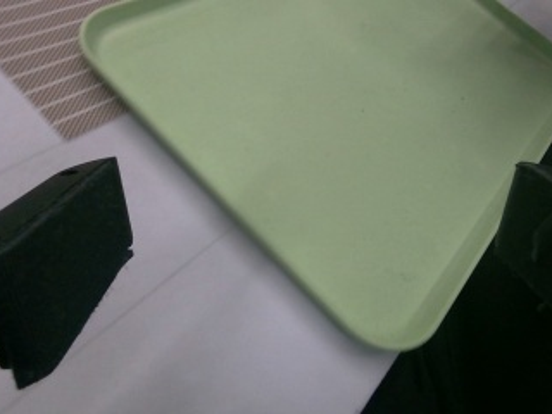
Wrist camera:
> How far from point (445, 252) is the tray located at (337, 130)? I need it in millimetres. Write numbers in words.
One hundred four millimetres.
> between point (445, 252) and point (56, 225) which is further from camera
Point (445, 252).
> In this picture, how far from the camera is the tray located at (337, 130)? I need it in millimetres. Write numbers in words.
Two hundred forty-nine millimetres.
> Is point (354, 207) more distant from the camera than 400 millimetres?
Nope.
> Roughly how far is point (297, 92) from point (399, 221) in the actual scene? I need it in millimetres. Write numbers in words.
One hundred ten millimetres.
